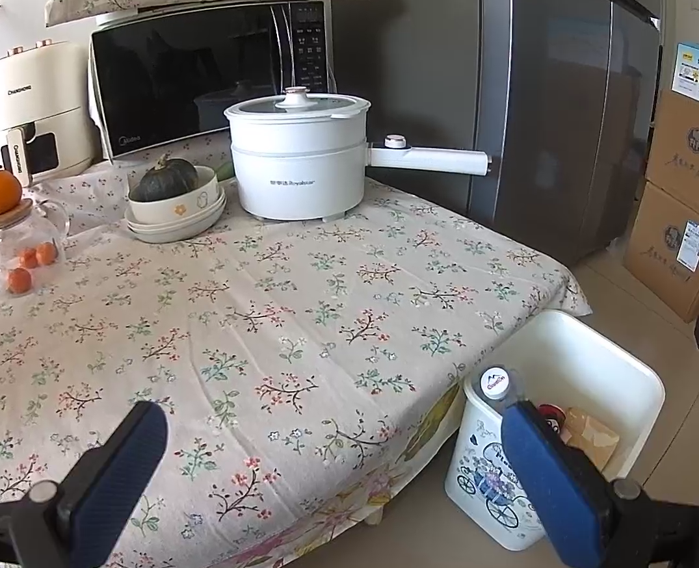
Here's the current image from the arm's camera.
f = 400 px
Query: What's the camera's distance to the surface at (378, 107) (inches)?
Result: 36.0 inches
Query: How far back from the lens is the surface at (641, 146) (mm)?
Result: 993 millimeters
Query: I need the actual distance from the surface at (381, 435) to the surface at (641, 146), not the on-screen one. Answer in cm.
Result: 128.6 centimeters
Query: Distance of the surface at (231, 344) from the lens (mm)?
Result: 400 millimeters
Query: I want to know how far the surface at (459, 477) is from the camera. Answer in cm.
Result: 49.8 centimeters
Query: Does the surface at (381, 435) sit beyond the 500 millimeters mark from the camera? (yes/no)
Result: No
